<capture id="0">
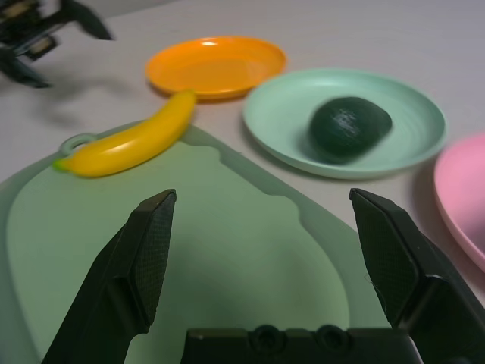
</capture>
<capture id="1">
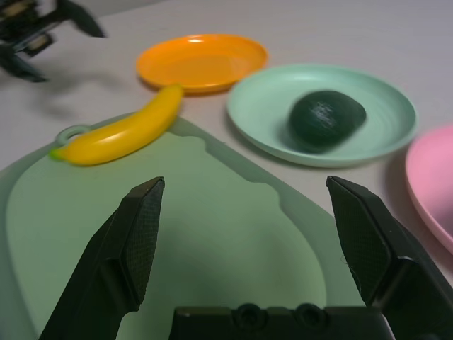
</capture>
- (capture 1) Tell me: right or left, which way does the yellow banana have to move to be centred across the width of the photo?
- Right
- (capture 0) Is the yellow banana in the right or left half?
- Left
